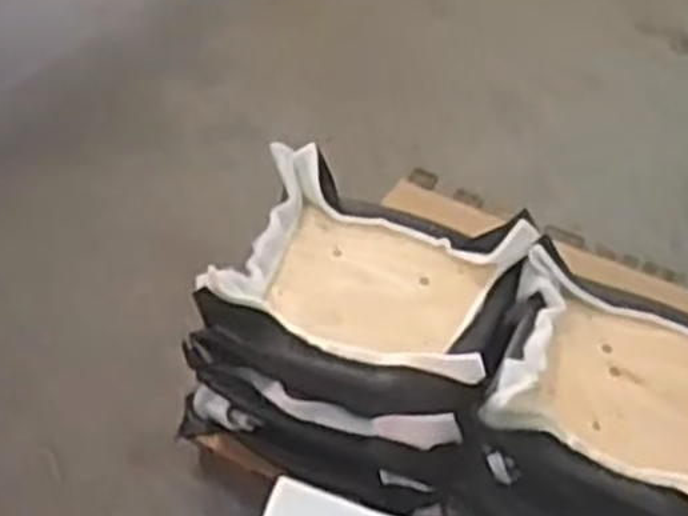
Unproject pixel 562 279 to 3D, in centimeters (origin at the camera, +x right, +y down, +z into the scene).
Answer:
(39.1, 3.9, 186.9)

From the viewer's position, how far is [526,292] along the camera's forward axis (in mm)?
1856

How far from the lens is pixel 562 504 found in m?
1.634

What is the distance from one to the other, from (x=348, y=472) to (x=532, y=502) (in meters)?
0.339

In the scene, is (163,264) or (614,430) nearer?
(614,430)

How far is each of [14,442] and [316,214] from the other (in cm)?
73.4

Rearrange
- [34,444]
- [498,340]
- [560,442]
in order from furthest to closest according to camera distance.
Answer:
[34,444]
[498,340]
[560,442]

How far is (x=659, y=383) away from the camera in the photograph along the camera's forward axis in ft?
5.780

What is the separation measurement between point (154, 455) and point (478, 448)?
0.687m

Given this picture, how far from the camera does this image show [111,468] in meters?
1.996

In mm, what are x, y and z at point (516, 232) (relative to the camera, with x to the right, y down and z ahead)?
(317, -46, 1914)

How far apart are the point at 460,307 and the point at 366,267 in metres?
0.186

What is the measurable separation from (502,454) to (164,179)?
1377 mm

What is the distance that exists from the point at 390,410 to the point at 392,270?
0.297 metres

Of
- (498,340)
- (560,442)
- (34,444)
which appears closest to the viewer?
(560,442)

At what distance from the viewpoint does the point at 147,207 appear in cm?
238.4

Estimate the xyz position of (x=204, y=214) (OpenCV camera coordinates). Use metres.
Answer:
(-0.334, -0.105, 2.485)

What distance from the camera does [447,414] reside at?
1670 millimetres

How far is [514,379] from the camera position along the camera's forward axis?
160.9 cm

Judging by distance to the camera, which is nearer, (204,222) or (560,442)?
(560,442)

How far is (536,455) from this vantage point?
5.360 ft

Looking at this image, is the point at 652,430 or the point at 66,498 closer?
the point at 652,430

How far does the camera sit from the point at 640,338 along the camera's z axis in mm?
1828
